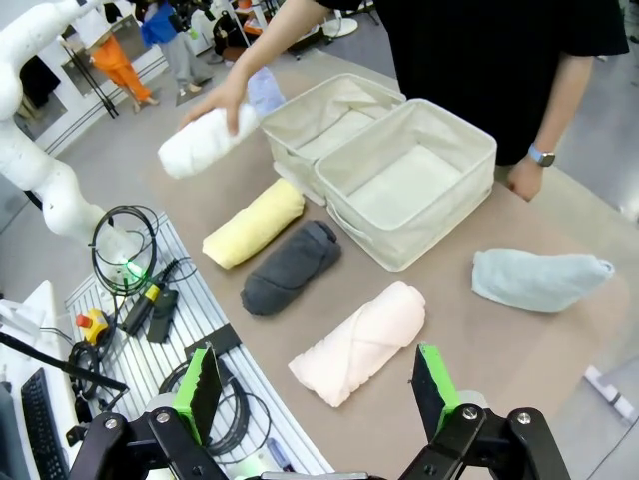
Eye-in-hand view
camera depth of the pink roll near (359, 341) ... 51 cm
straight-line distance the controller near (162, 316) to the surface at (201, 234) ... 26 cm
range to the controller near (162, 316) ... 89 cm
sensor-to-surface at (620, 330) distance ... 119 cm
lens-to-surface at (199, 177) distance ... 94 cm
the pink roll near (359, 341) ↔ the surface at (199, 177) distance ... 66 cm
